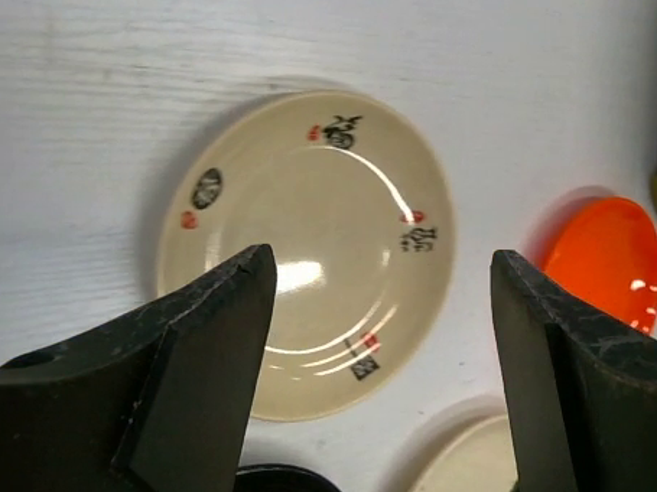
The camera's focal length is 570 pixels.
The orange-red plate located at 605,256 sits 301 millimeters from the gripper's fingertips.
Relative to the end effector, the cream plate located at 327,176 falls on the left.
The forward distance from the fingertips along the gripper's pointing direction to the cream plate located at 327,176 is 95 millimeters.
